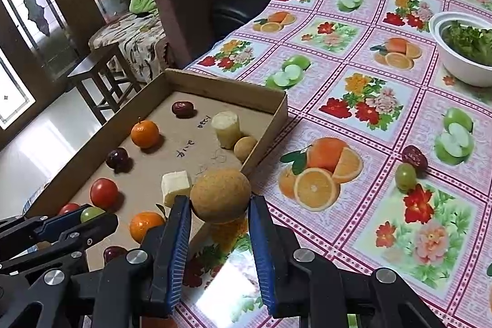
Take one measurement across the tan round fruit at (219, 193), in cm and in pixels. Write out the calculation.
Physical span ≈ 2.5 cm
Endpoints: (219, 168), (221, 223)
Apparent span = √((221 - 219)² + (223 - 168)²) = 55 px
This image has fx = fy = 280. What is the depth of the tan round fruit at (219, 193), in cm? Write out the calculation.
Distance = focal length · physical span / apparent span = 280 · 2.5 / 55 = 12.7 cm
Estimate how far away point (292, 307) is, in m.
0.062
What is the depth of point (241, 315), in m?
0.187
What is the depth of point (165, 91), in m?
0.425
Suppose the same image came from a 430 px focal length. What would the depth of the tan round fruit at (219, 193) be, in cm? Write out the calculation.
Distance = focal length · physical span / apparent span = 430 · 2.5 / 55 = 19.5 cm
